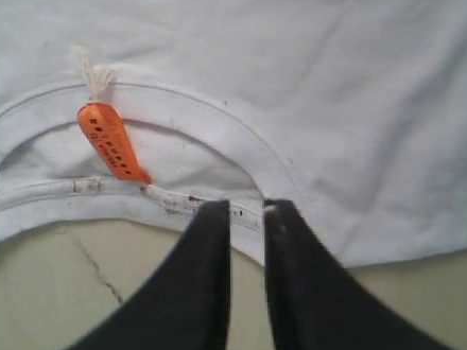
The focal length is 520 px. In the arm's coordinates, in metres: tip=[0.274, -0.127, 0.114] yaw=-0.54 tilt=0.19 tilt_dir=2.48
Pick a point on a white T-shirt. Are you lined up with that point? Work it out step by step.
White T-shirt: at (327, 60)
Where the gripper would land: (296, 81)
Error right in the image ≈ 0.013 m
Error up in the image ≈ 0.011 m
Image right, in the arm's axes = (cos(yaw), sin(yaw)) = (cos(-0.54), sin(-0.54)) = (0.858, -0.514)
Image up, in the arm's axes = (-sin(yaw), cos(yaw)) = (0.514, 0.858)
Move = error right · image right + error up · image up = 0.013 · (0.858, -0.514) + 0.011 · (0.514, 0.858) = (0.017, 0.003) m
Target = tip + move = (0.274, -0.127) + (0.017, 0.003) = (0.291, -0.124) m
Distance to move = √(0.017² + 0.003²) = 0.017 m
Lined up (within 0.02 m)? 0.017 < 0.02, so yes
